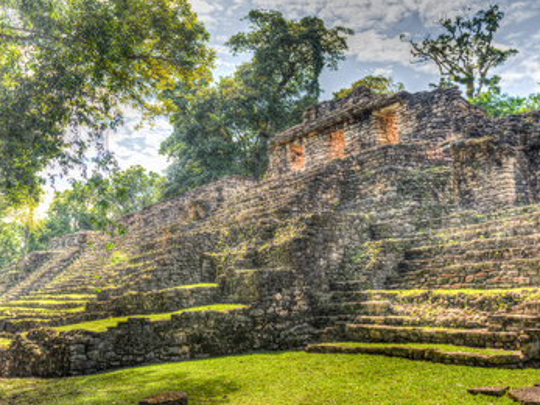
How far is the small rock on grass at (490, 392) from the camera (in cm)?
396.1
